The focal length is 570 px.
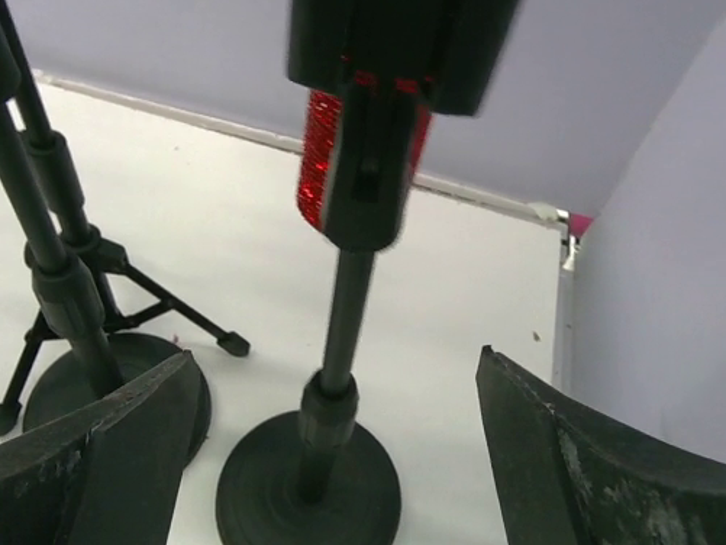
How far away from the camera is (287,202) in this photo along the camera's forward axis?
493 millimetres

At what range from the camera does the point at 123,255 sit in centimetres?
32.4

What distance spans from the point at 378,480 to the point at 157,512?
23.9 cm

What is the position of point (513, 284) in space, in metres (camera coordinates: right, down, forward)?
(0.124, 0.010, 0.469)

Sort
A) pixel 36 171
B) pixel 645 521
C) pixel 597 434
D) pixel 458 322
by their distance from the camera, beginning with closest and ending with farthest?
pixel 645 521, pixel 597 434, pixel 36 171, pixel 458 322

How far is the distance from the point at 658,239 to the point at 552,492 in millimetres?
356

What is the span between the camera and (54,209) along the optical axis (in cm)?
28.7

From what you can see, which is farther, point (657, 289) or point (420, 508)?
point (657, 289)

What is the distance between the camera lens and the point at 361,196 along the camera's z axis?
13.1 centimetres

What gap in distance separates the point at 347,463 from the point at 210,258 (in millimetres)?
196

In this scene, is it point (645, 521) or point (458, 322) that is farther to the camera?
point (458, 322)

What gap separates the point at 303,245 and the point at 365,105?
0.354 metres

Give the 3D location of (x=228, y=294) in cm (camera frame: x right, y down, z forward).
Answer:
(-10.0, 1.7, 42.3)

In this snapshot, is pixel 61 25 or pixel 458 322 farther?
pixel 61 25

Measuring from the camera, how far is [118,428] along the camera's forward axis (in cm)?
9.9

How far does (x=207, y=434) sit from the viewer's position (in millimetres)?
354

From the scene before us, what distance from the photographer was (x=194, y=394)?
5.78 inches

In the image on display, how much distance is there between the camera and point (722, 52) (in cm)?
38.4

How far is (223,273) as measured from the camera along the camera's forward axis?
1.429 ft

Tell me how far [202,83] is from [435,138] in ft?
0.738

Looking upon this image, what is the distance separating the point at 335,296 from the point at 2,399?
0.289 meters

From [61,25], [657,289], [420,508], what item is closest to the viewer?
[420,508]

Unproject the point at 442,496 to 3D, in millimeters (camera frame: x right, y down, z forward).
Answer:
(50, 140, 350)
